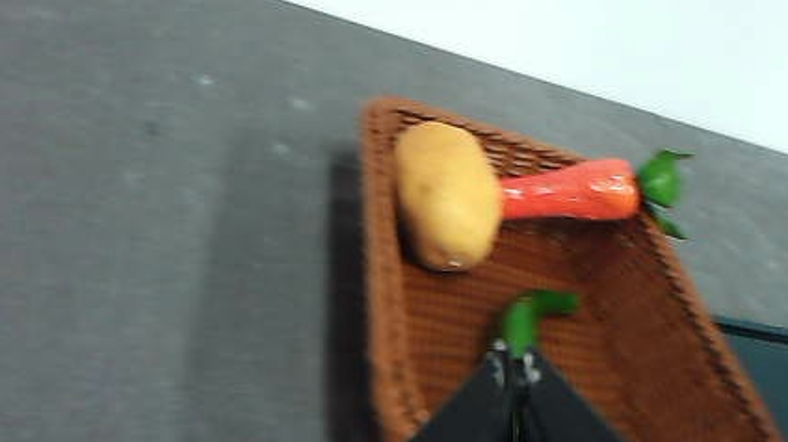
- fingertip-to-brown wicker basket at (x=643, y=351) distance (inches): 13
